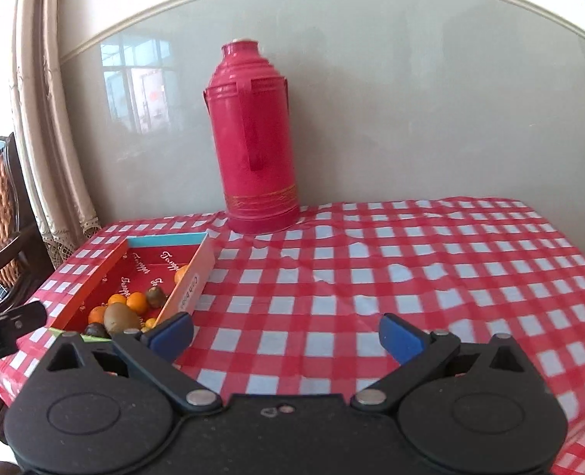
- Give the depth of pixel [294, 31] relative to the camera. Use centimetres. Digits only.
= 49.2
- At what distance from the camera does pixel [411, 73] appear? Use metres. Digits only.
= 0.504
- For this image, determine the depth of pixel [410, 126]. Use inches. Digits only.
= 22.0
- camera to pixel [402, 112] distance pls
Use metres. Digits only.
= 0.547
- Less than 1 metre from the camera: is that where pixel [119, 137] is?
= yes
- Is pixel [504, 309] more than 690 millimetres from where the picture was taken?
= no
